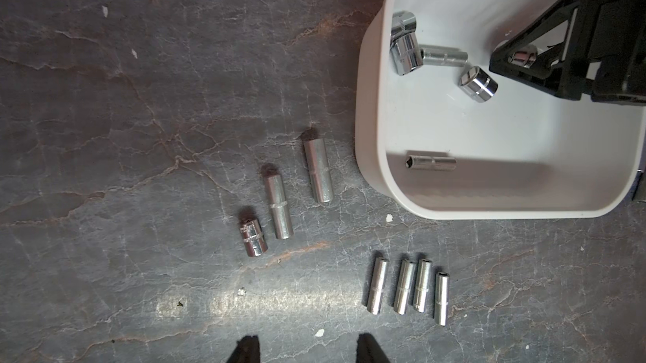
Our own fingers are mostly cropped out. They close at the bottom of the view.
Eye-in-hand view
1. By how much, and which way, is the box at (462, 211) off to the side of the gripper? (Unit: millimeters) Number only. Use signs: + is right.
107
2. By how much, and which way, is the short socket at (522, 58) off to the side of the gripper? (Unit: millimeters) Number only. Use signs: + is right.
174
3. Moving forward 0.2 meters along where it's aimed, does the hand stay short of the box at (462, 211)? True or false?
False
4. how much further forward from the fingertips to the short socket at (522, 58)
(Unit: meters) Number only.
0.175
